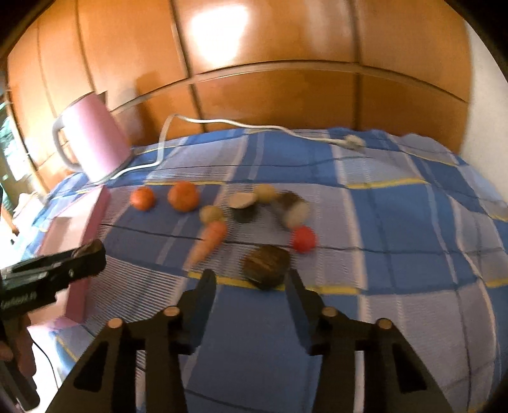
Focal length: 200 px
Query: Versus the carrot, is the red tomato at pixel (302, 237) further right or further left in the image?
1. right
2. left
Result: 1. right
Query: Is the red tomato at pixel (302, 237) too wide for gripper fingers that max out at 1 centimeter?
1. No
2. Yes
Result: 2. Yes
